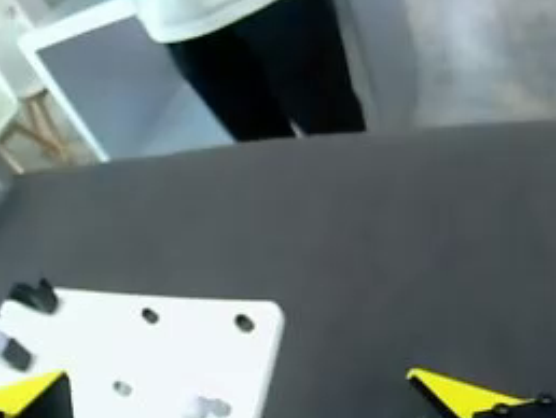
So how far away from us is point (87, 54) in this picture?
157.5 cm

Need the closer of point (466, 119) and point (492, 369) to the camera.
point (492, 369)

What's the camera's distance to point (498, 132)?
33.9 cm

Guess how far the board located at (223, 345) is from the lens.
29.4 cm

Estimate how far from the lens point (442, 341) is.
25.0 cm

